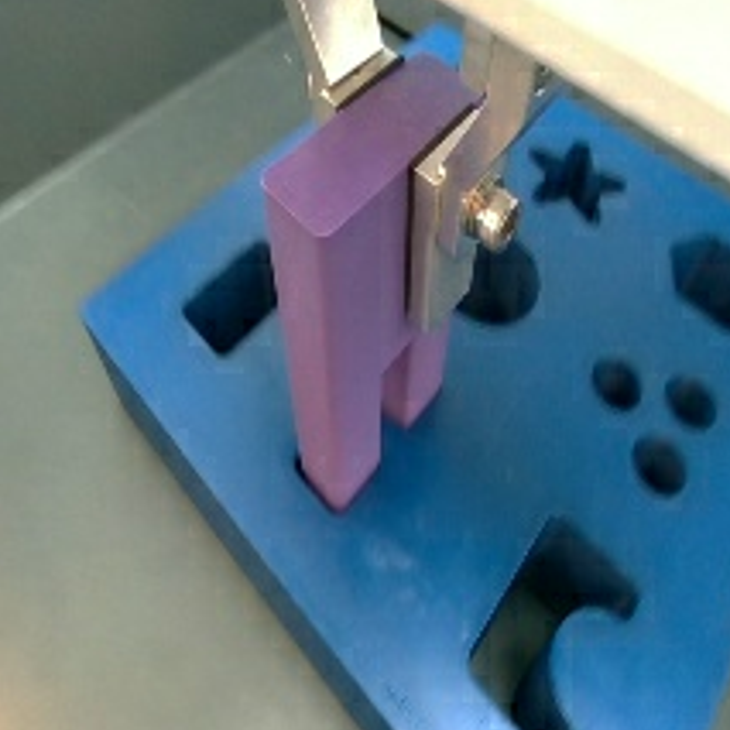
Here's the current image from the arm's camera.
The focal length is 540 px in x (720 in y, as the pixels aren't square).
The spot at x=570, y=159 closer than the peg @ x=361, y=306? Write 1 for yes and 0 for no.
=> 0
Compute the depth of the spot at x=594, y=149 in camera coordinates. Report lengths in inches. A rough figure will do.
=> 10 in
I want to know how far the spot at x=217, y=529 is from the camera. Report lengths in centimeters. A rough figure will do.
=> 21 cm
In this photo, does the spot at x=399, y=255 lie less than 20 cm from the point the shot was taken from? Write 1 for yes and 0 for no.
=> 1
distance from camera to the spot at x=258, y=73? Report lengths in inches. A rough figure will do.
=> 15 in
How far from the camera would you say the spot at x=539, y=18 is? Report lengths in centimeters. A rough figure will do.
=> 7 cm
